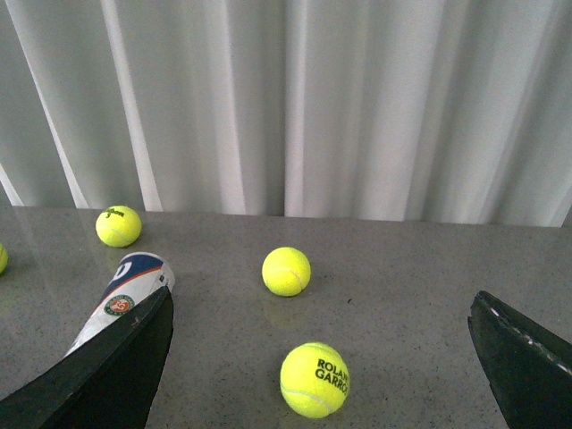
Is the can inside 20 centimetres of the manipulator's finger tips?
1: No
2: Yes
1
